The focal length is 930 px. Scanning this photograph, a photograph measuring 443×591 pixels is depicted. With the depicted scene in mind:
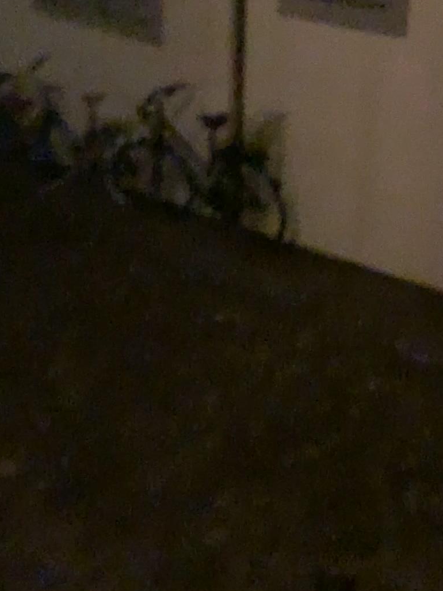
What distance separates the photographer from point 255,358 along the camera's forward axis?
4799 millimetres

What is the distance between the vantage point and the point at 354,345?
4.91m

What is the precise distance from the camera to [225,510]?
3.59m

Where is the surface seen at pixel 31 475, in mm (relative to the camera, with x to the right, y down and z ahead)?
(-779, 739, 3853)

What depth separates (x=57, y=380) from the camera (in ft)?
15.2

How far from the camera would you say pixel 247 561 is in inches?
129

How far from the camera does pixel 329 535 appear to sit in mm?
3398

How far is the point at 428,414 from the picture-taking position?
13.9 ft

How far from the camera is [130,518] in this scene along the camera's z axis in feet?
11.6

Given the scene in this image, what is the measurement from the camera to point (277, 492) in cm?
369
